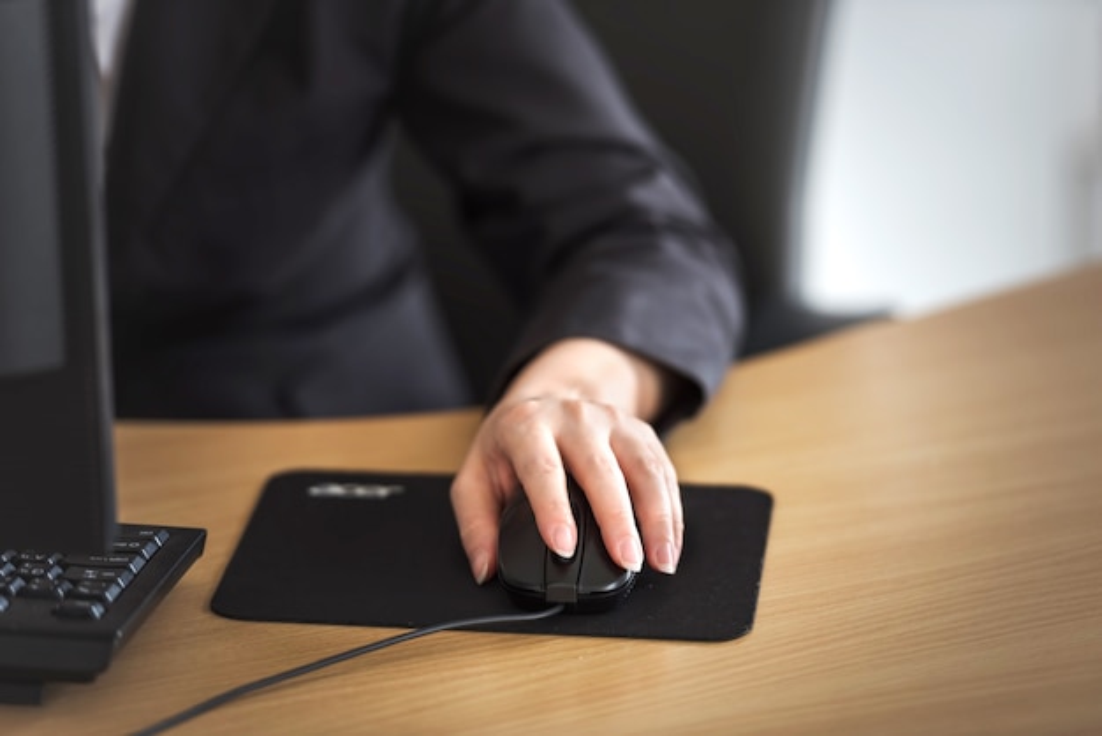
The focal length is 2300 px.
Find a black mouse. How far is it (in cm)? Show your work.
Pixel: (555, 569)
Edge pixels: (500, 532), (627, 596)
Size in pixels = √((627 − 500)² + (596 − 532)²) = 142 px
Actual size ≈ 5.8 cm
Distance from the camera = focal length × actual size ÷ size in pixels = 2300 × 5.8 ÷ 142 = 93.9 cm
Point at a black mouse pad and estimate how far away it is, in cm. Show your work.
Pixel: (433, 581)
Edge pixels: (238, 550), (761, 571)
Size in pixels = √((761 − 238)² + (571 − 550)²) = 523 px
Actual size ≈ 22.7 cm
Distance from the camera = focal length × actual size ÷ size in pixels = 2300 × 22.7 ÷ 523 = 99.8 cm
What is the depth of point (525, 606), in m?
0.950
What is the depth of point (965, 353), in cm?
125.4
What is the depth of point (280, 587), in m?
0.980
